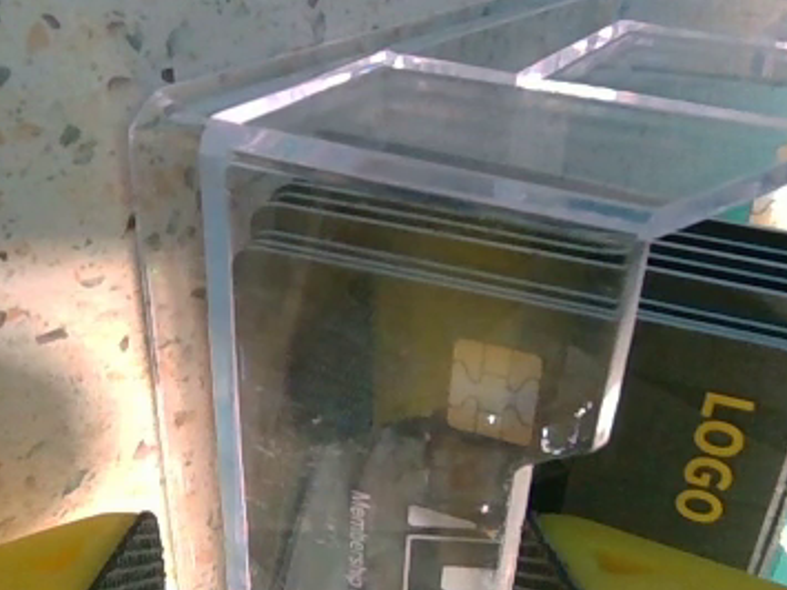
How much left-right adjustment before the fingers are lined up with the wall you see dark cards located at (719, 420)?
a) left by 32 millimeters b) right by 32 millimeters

b)

